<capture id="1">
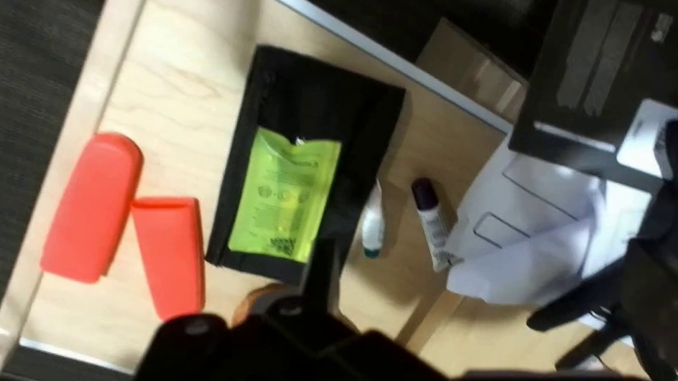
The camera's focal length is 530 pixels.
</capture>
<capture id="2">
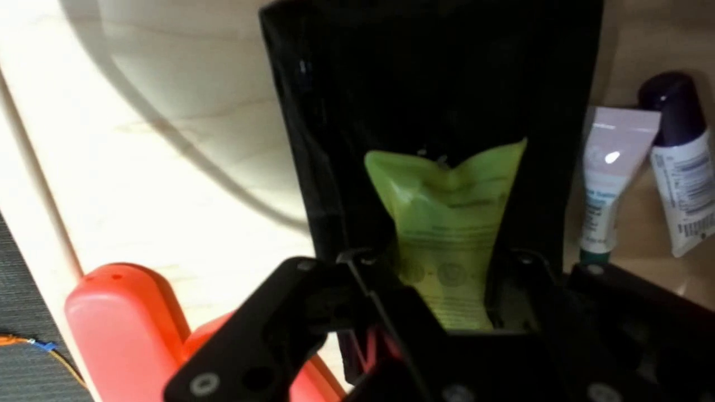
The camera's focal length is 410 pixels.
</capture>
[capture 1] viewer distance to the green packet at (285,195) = 0.377 meters
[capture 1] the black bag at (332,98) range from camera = 0.355 meters
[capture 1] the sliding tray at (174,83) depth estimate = 0.362 meters
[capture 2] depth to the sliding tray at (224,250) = 0.174 meters
